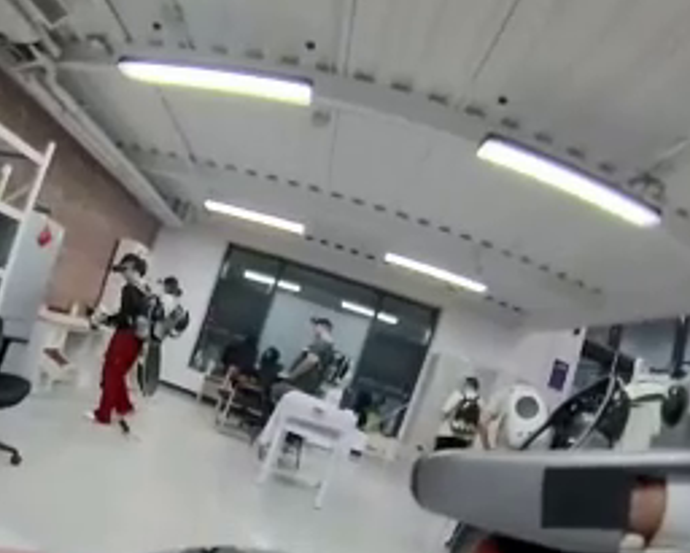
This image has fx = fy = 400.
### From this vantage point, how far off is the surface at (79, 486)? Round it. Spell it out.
Five feet.

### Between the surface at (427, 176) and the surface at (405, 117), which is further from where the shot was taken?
The surface at (427, 176).

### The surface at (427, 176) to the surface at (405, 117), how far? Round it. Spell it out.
Four feet.

